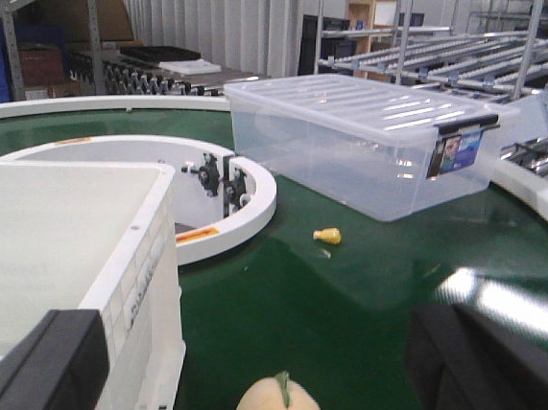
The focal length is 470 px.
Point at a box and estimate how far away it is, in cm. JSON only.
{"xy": [362, 141], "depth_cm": 84.2}
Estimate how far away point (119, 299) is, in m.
0.282
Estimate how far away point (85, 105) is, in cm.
173.2
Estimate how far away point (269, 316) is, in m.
0.609
